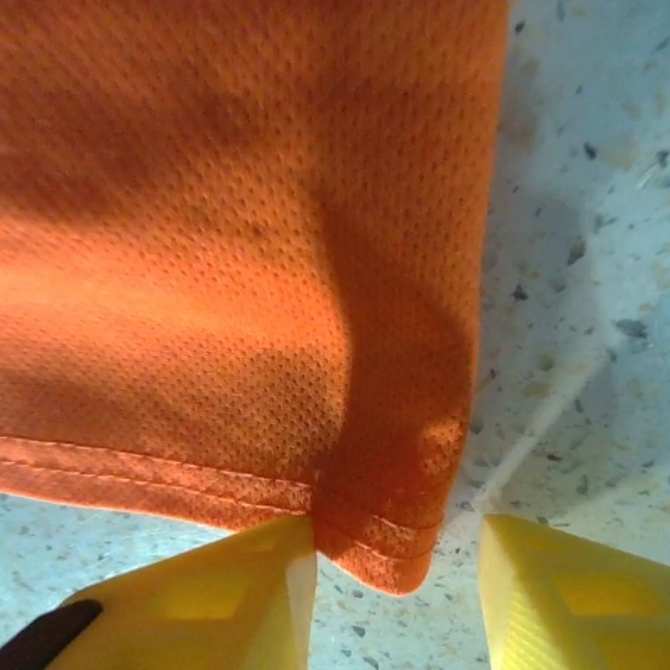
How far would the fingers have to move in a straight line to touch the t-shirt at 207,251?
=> The t-shirt at 207,251 is located 5.7 centimeters from the end effector's fingertips.
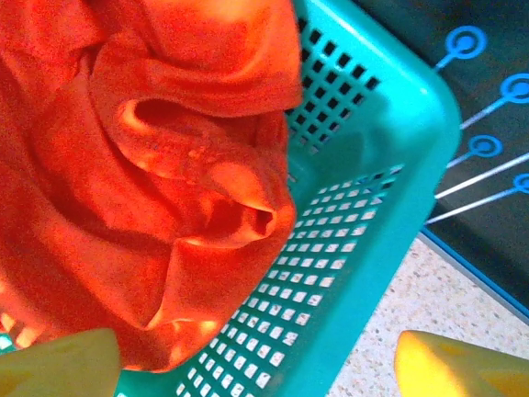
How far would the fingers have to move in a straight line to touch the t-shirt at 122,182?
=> The t-shirt at 122,182 is located 12.7 centimeters from the end effector's fingertips.
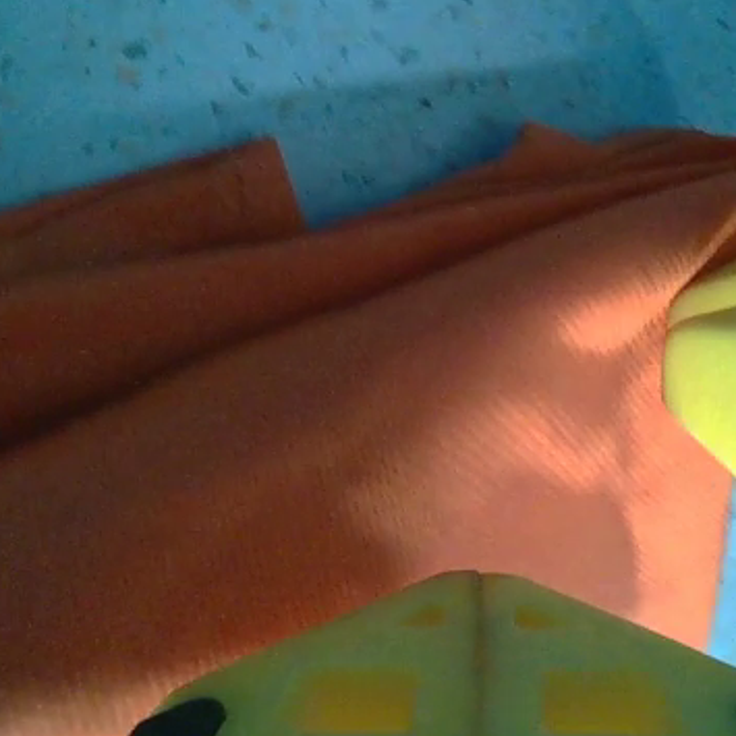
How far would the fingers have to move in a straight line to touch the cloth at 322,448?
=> The cloth at 322,448 is located 2.8 centimeters from the end effector's fingertips.
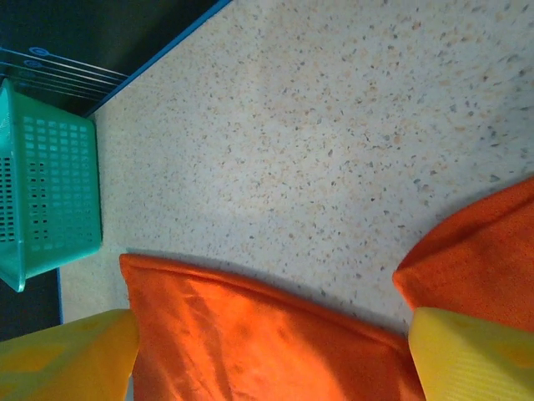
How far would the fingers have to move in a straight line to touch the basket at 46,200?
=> The basket at 46,200 is located 42.5 centimeters from the end effector's fingertips.
